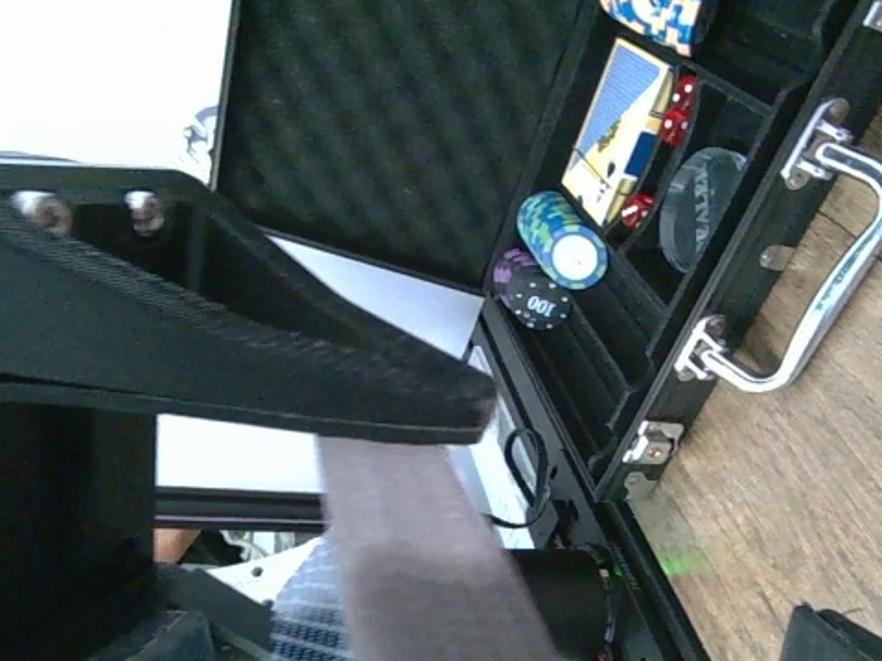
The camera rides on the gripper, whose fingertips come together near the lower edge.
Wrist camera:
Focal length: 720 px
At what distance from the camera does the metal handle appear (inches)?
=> 12.5 inches
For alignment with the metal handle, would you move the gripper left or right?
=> right
